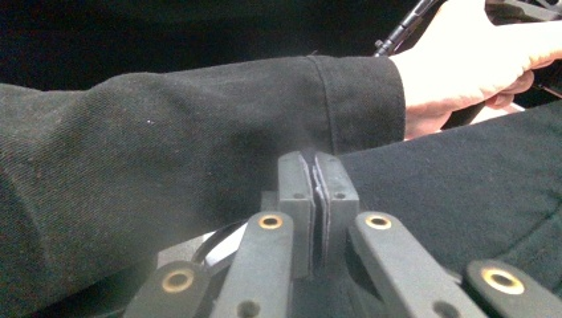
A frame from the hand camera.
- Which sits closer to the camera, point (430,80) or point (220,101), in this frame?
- Of point (430,80) and point (220,101), nearest the camera position is point (220,101).
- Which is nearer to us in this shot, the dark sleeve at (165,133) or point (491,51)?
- Looking at the dark sleeve at (165,133) and point (491,51), what sits nearer the lens is the dark sleeve at (165,133).
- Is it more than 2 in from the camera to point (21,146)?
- Yes
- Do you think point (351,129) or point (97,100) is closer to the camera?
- Of the two, point (351,129) and point (97,100), the one nearest the camera is point (97,100).
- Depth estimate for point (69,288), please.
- The scene depth at point (69,288) is 4.9 in.
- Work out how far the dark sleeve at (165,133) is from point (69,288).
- In the real scene, the dark sleeve at (165,133) and point (69,288) are separated by 3.1 in, point to point.
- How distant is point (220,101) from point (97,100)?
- The distance from point (97,100) to point (220,101) is 2.0 in.
